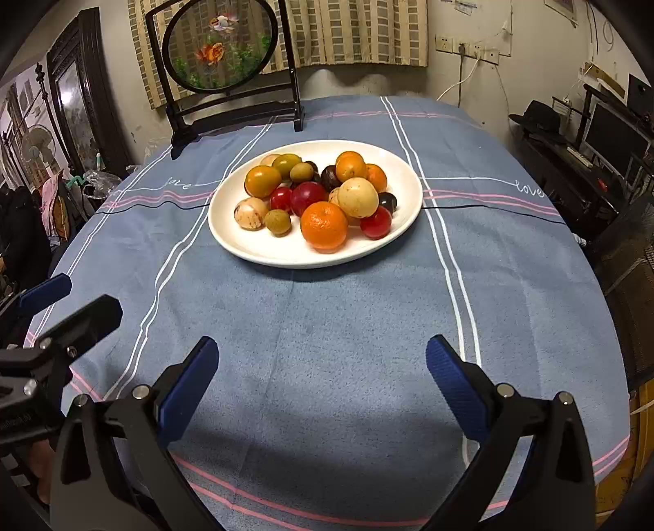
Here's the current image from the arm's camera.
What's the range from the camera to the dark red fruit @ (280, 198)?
about 27.4 centimeters

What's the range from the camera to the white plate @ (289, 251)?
about 25.5 centimeters

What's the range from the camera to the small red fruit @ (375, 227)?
about 23.7 centimeters

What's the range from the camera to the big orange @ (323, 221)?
about 22.7 centimeters

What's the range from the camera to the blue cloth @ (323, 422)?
about 15.2 centimeters

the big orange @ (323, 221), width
about 4.4 centimeters

